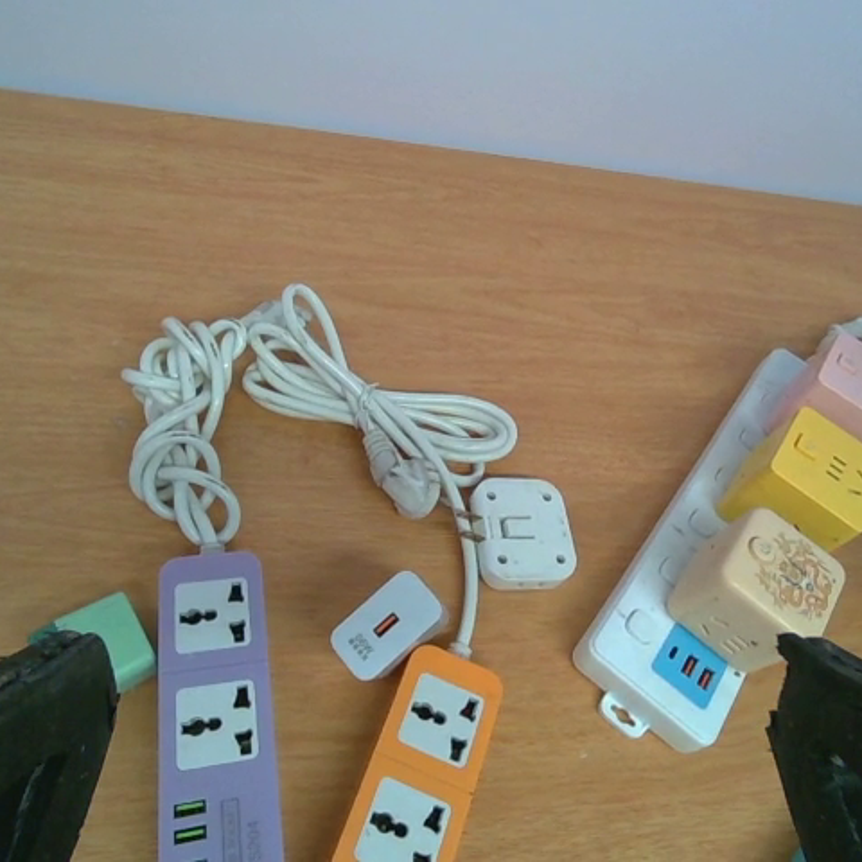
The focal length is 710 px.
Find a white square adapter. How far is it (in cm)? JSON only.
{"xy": [401, 615], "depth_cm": 32.3}
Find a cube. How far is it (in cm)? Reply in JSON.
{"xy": [760, 582], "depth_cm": 33.5}
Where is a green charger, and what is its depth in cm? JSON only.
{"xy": [110, 618], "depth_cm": 32.7}
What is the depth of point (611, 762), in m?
0.362
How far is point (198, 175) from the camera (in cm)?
53.9
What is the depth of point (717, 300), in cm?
58.5
